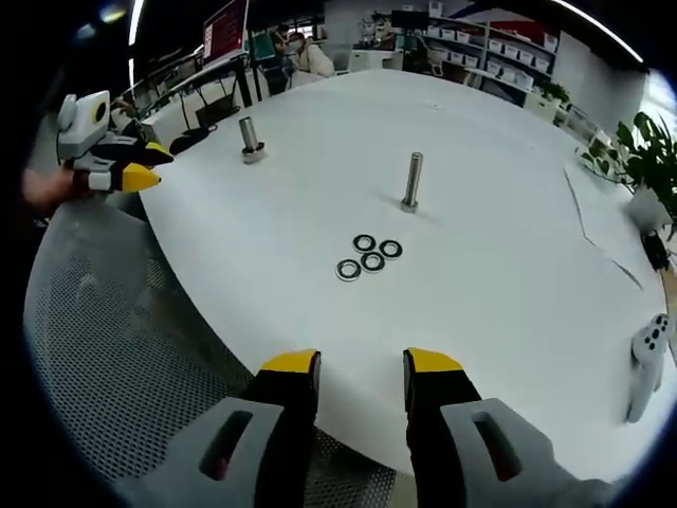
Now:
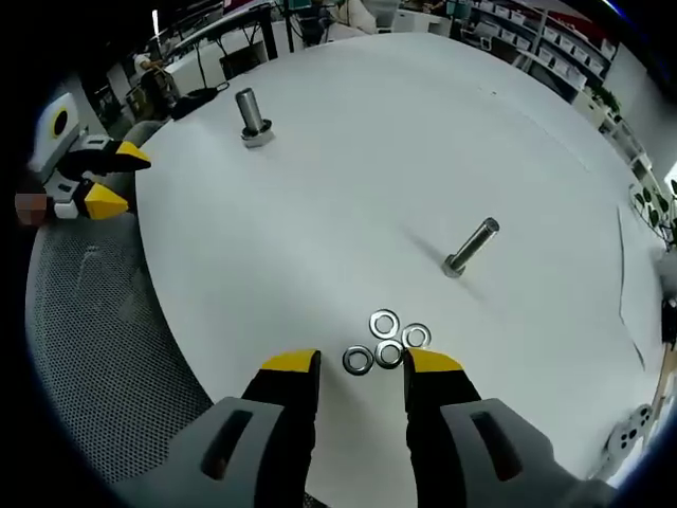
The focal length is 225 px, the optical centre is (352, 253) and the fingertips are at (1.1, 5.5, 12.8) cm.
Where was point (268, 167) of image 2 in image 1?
[264, 174]
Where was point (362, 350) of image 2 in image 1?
[350, 261]
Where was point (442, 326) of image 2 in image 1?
[408, 241]
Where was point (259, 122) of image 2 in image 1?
[255, 143]
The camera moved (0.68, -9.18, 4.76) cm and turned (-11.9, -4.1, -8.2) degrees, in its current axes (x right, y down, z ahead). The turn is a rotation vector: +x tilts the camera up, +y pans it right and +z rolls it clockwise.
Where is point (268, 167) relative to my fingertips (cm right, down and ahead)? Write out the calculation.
In image 1: (264, 174)
Lens distortion: too large to triangulate
Estimated depth: about 20.2 cm
Right of the camera: about -8.5 cm
Down from the camera: about -8.6 cm
Offset = (right, down, depth) - fingertips = (-8.5, -8.6, 20.2) - (1.1, 5.5, 12.8) = (-9.6, -14.1, 7.4) cm
Is that point where the fingertips would close? no
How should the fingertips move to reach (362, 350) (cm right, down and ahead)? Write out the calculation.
In image 1: (350, 261)
Lens distortion: small
Without the rotation = (350, 261) rotated by (11.9, 4.1, 8.2) degrees = (368, 215)
Shift in y = 215 - 350 = -135 px
Pixels from centre = 215 - 253 = -38 px
Depth = (focal length * move down - pixels from centre * move ahead) / shift = (225 * (-9.18) - (-38) * 4.76) / (-135) = (-2065.5 - (-180.88)) / (-135) = -1884.62 / (-135) = 14.0 cm
Right of the camera: about 0.7 cm
Down from the camera: about 6.5 cm
Offset = (right, down, depth) - fingertips = (0.7, 6.5, 14.0) - (1.1, 5.5, 12.8) = (-0.4, 1.0, 1.2) cm
Is that point where the fingertips would close? maybe
